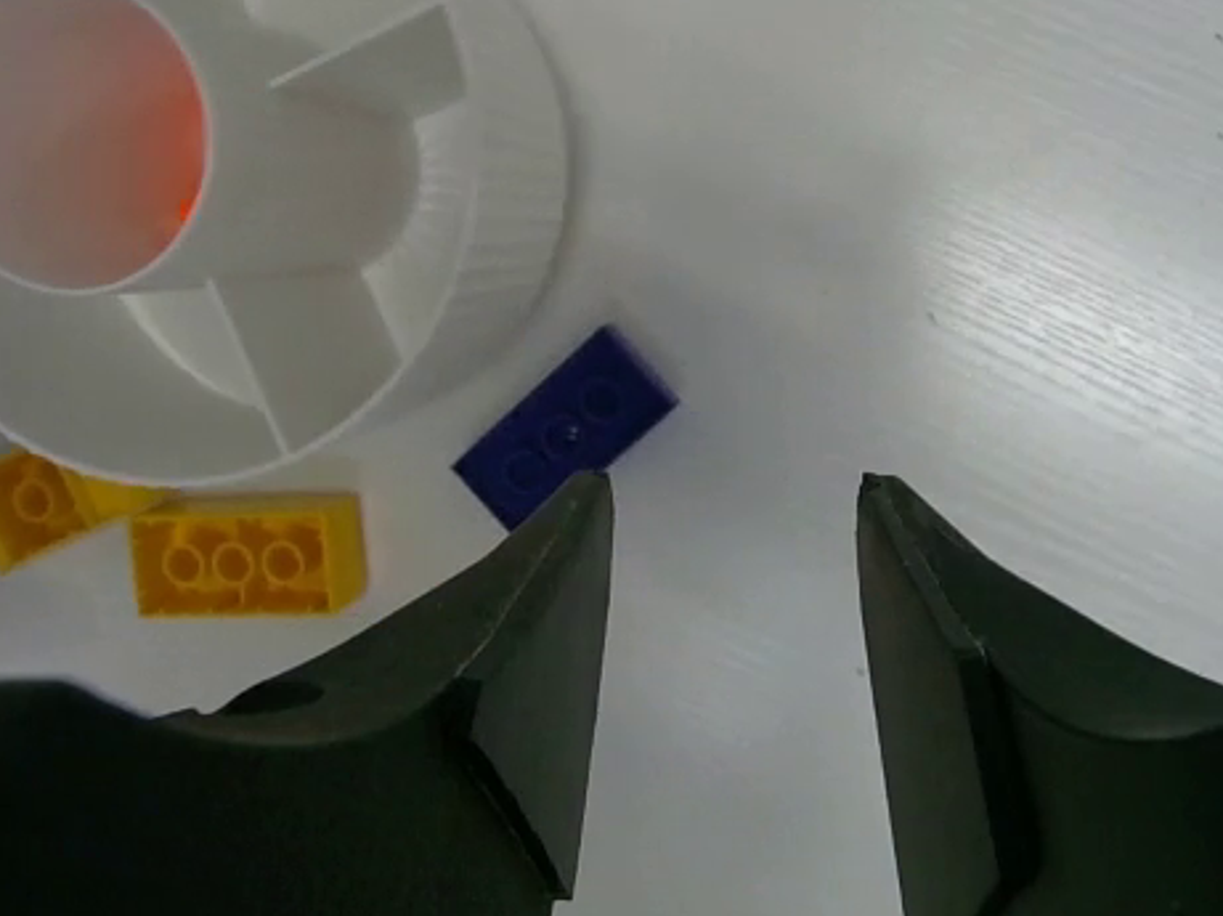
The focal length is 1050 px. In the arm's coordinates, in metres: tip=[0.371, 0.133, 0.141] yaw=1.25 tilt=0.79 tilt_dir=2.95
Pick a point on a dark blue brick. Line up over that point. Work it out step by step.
Dark blue brick: at (600, 399)
Going straight down, the gripper lands at: (807, 372)
Gap right in the image ≈ -0.059 m
Gap up in the image ≈ -0.007 m
Image right, in the arm's axes = (cos(yaw), sin(yaw)) = (cos(1.25), sin(1.25)) = (0.315, 0.949)
Image up, in the arm's axes = (-sin(yaw), cos(yaw)) = (-0.949, 0.315)
Move = gap right · image right + gap up · image up = -0.059 · (0.315, 0.949) + (-0.007) · (-0.949, 0.315) = (-0.012, -0.058) m
New position = tip + move = (0.371, 0.133) + (-0.012, -0.058) = (0.359, 0.075) m
Length of the move = √((-0.012)² + (-0.058)²) = 0.059 m
Already lined up (within 0.02 m)? 0.059 ≥ 0.02, so no
